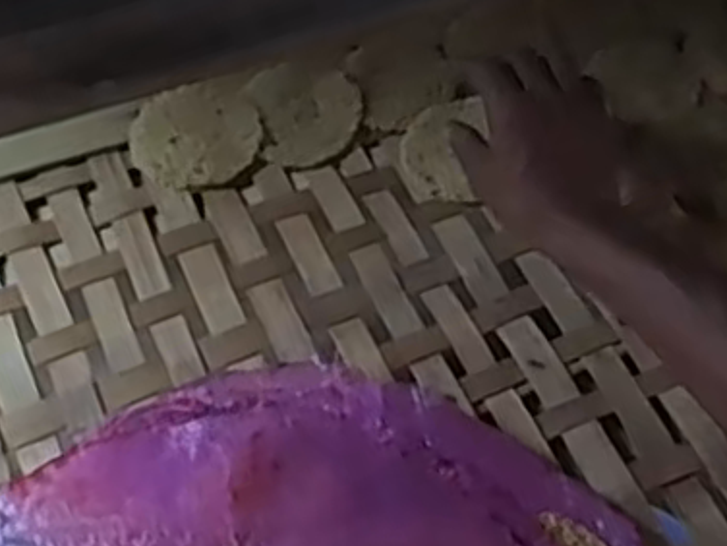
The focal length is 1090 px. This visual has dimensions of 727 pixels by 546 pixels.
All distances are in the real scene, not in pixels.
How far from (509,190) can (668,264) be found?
0.371ft

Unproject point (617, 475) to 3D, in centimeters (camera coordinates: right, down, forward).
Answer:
(13.8, 10.9, 58.3)

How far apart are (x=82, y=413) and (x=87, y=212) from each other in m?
0.14

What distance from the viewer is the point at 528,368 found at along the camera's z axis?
24.59 inches

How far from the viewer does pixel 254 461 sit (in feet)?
1.79

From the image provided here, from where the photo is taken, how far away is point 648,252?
0.54 m

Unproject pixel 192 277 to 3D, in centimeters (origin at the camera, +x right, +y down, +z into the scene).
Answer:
(-9.9, 0.2, 66.9)

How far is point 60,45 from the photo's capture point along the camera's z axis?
39.45 inches

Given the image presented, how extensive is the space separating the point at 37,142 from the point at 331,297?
219 millimetres

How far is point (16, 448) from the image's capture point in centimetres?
61.1

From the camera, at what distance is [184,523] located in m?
0.53

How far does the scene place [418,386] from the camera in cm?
60.7

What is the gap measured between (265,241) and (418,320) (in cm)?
10.8

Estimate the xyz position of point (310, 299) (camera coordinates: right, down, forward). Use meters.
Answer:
(-0.030, 0.015, 0.657)

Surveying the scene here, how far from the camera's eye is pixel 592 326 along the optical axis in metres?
0.63

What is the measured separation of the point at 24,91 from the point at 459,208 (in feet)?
1.59

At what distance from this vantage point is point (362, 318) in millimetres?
649

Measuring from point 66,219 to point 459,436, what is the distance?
0.923 feet
